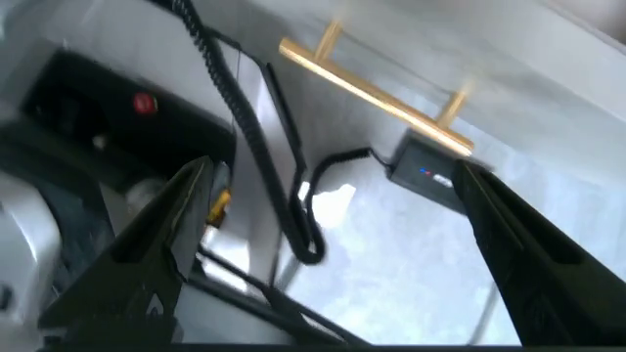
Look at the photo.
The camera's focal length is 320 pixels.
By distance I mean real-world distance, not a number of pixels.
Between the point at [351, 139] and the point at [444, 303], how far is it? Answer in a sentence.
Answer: distance from the point at [444, 303] to the point at [351, 139] is roughly 45.0 cm
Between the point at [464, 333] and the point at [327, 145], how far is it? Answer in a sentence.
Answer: distance from the point at [327, 145] to the point at [464, 333] is roughly 57.0 cm
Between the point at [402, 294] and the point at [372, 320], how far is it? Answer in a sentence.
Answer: distance from the point at [372, 320] to the point at [402, 294] is roughly 10.6 cm
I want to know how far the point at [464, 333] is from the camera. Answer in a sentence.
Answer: The camera is separated from the point at [464, 333] by 76.0 cm.
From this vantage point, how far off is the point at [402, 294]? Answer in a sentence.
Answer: The point at [402, 294] appears at a camera distance of 74.5 cm.
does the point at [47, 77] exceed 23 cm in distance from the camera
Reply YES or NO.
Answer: YES.
